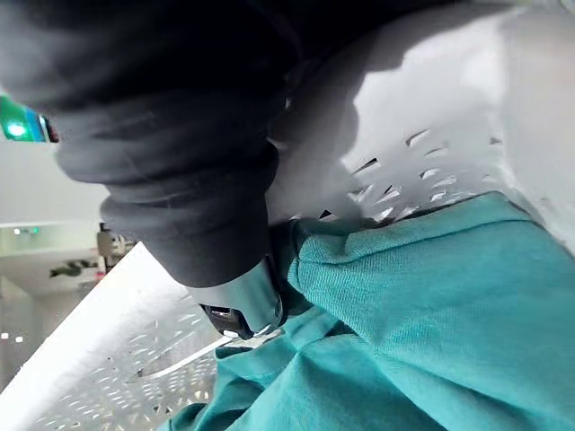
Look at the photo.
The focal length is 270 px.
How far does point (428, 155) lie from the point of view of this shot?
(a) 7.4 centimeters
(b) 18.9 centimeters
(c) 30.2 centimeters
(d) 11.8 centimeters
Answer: a
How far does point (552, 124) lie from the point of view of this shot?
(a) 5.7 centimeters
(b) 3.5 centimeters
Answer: a
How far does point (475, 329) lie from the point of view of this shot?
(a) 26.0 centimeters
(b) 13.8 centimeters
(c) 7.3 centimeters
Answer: c
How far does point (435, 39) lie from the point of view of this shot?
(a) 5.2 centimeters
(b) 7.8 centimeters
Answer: a
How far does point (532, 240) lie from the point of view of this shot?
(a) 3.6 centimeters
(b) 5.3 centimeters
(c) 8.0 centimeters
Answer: c
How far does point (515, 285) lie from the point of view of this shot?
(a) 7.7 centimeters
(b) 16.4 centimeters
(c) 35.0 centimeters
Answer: a
